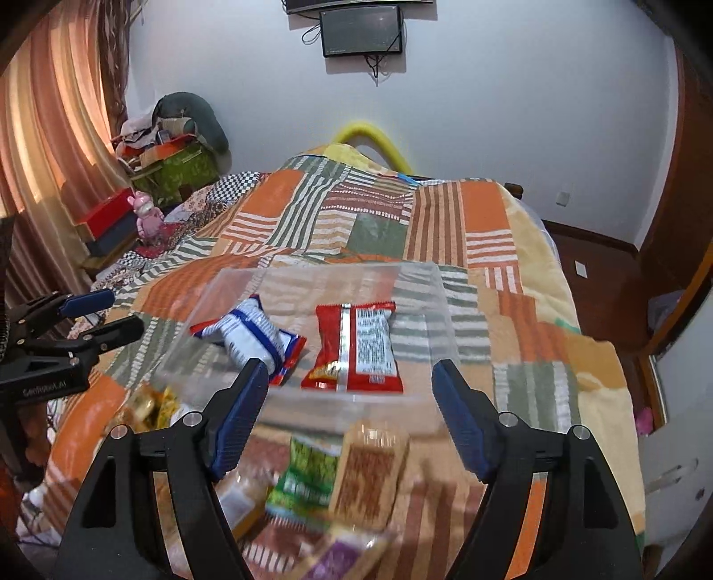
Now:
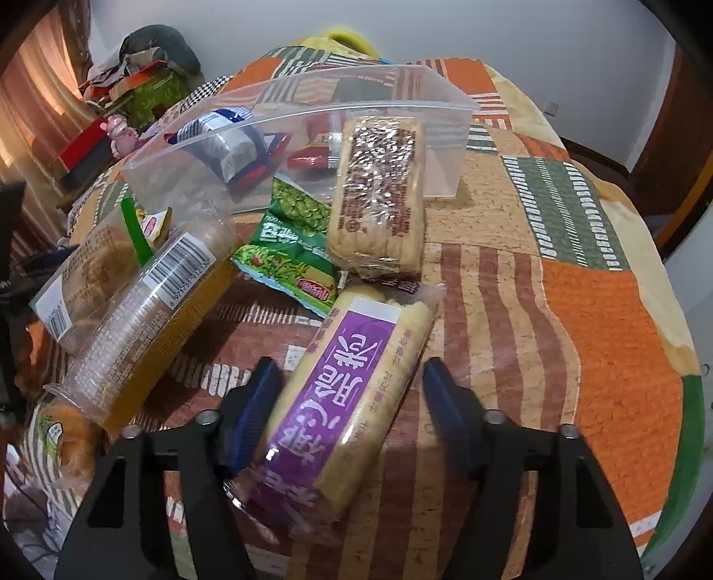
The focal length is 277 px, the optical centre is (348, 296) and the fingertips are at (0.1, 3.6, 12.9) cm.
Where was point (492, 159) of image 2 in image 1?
[483, 372]
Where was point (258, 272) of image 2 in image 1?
[283, 509]
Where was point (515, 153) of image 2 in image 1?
[507, 358]
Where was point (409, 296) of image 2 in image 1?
[376, 533]
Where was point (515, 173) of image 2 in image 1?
[501, 388]
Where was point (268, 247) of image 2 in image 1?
[289, 496]
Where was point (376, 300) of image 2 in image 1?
[355, 534]
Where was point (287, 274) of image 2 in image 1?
[301, 510]
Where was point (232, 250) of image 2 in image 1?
[266, 495]
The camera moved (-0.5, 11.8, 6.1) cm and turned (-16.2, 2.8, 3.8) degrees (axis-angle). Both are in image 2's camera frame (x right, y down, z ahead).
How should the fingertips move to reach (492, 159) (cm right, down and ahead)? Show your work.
Same point in image 1: (483, 372)
Lens distortion: too large to triangulate
Depth by eye ≈ 20.1 cm
Right of the camera ≈ 12.8 cm
Down from the camera ≈ -12.2 cm
From the fingertips = (right, down, depth) - fingertips = (12.8, -12.2, 20.1) - (0.1, 3.6, 12.9) = (12.7, -15.8, 7.2) cm
If I closed now, would that point be between the fingertips? no
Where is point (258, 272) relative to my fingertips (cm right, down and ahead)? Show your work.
Same point in image 1: (283, 509)
Lens distortion: too large to triangulate
Depth by eye ≈ 12.0 cm
Right of the camera ≈ -4.1 cm
Down from the camera ≈ -1.1 cm
From the fingertips = (right, down, depth) - fingertips = (-4.1, -1.1, 12.0) - (0.1, 3.6, 12.9) = (-4.2, -4.7, -0.9) cm
If I closed now, would that point be between the fingertips? no
